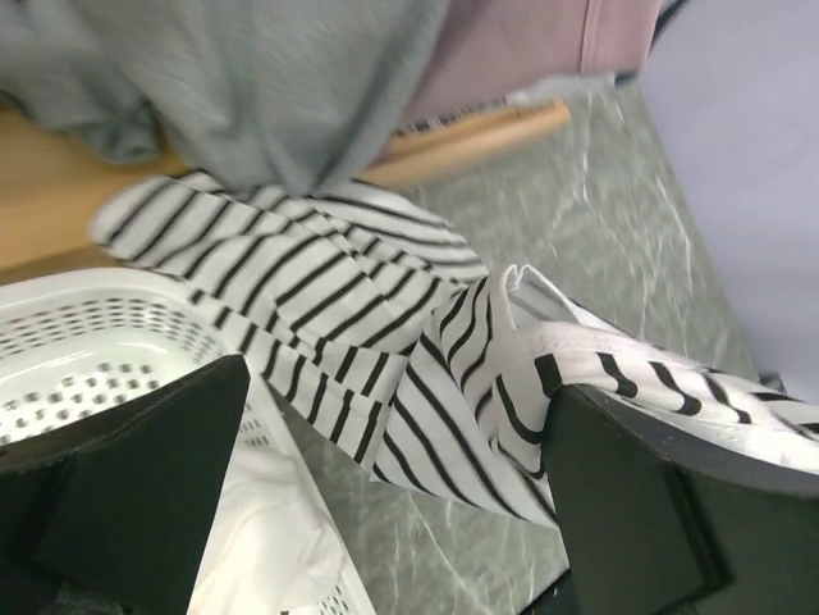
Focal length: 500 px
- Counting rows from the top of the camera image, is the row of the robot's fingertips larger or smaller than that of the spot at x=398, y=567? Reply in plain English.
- The row number is smaller for the robot's fingertips.
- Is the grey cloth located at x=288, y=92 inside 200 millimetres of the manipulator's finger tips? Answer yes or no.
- yes
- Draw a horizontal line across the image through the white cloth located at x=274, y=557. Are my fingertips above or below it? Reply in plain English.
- The fingertips appear above the white cloth located at x=274, y=557 in the image.
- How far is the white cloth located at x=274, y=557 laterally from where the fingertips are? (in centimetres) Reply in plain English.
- The side-to-side move that centers the gripper on the white cloth located at x=274, y=557 is 7.0 centimetres left.
